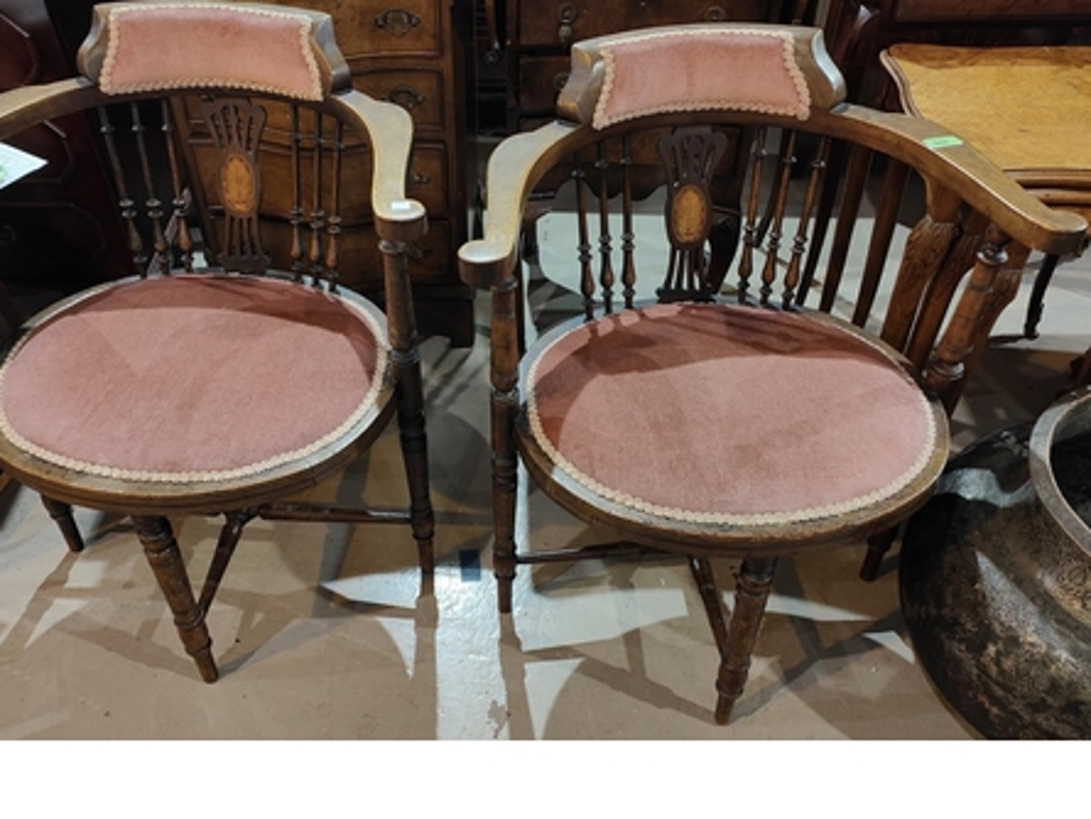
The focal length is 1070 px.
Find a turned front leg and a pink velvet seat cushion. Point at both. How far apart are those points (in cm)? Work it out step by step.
Turned front leg: pixel (503, 435), depth: about 117.7 cm
Pink velvet seat cushion: pixel (731, 413), depth: about 115.3 cm
Offset in the image plane: about 24.5 cm
Depth offset = 117.7 - 115.3 = 2.4 cm
Distance = sqrt(offset in the image plane^2 + depth offset^2) = sqrt(24.5^2 + 2.4^2) = 24.6 cm
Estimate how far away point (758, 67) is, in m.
1.233
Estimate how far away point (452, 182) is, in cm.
169.3
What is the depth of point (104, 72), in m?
1.285
